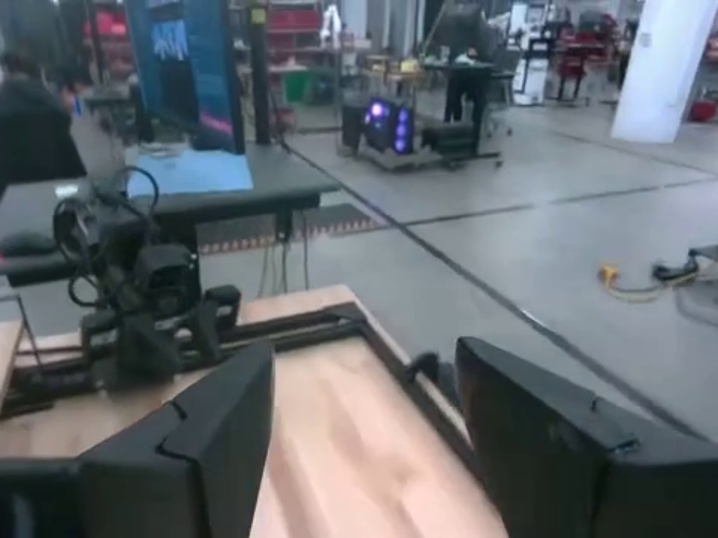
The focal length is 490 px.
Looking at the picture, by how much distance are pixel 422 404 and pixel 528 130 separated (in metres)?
5.995

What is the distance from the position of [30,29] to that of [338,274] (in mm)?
3561

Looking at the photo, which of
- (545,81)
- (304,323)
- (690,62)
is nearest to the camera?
(304,323)

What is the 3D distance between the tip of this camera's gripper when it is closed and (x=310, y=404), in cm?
60.8

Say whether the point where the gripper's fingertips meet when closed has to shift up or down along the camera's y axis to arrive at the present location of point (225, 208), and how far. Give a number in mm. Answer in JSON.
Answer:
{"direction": "up", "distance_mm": 152}

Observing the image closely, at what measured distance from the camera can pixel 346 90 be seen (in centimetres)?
566.5

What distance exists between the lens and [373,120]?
517.9 centimetres

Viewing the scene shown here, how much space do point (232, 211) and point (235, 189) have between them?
0.058 m

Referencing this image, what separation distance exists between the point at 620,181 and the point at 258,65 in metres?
4.372

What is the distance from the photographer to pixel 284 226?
5.179 feet

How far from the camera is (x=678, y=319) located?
2680 mm

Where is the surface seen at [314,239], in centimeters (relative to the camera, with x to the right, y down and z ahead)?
(-32.1, -20.6, 344.0)

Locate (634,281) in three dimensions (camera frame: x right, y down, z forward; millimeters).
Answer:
(1636, 77, 3018)

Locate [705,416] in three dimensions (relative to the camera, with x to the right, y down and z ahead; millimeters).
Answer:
(1362, 583, 2016)

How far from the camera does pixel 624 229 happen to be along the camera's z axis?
3.747 m

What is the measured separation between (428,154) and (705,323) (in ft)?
9.744

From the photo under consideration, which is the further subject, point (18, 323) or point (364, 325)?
point (364, 325)

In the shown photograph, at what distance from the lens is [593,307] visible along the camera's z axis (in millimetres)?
2756

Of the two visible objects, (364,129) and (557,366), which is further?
(364,129)

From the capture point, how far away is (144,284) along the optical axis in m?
0.538

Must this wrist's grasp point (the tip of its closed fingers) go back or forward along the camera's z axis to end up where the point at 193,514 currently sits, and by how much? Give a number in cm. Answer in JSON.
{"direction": "back", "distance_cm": 5.1}

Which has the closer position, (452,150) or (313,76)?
(452,150)

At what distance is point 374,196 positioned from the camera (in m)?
4.279

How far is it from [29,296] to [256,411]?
1050mm

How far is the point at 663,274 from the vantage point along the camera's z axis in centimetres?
308.7

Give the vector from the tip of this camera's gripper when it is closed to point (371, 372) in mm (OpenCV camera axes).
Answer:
(17, 143, 650)

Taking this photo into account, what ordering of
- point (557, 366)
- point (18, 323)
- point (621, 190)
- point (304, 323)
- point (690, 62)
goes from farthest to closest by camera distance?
point (690, 62) → point (621, 190) → point (557, 366) → point (304, 323) → point (18, 323)
